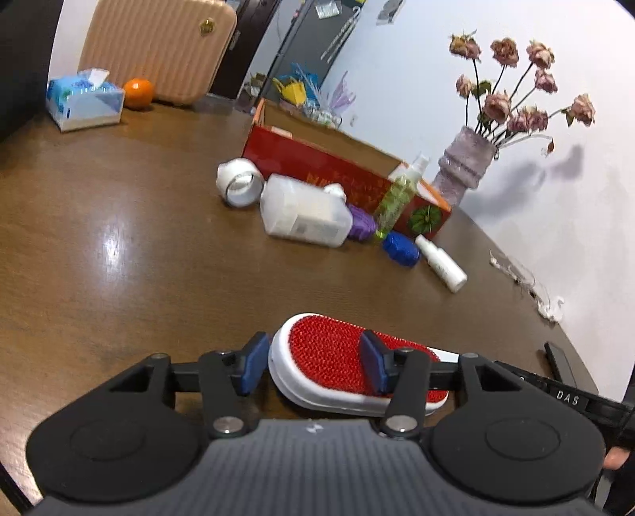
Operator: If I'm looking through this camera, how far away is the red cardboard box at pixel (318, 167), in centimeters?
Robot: Depth: 36.9 cm.
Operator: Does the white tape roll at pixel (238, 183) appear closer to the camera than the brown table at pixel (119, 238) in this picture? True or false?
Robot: false
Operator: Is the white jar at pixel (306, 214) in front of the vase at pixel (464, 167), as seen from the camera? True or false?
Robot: true
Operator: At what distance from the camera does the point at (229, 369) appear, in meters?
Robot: I'd estimate 0.095 m.
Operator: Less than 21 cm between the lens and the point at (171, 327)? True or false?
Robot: true
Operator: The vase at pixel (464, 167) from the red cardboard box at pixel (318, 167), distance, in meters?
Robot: Straight line: 0.545 m.
